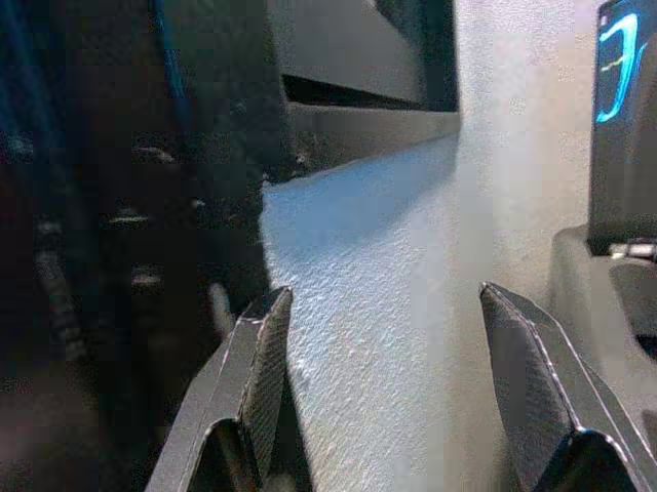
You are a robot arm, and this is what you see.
So how far is point [514, 295] from point [278, 93] in cm?
They're about 7.7 cm apart.
Give the depth of point [210, 227] relative to the camera. Use cm.
Around 9.7 cm.
Not the pixel distance, the real one: how far is point [210, 227] from point [593, 157] in cm?
Around 57.9 cm, point to point.
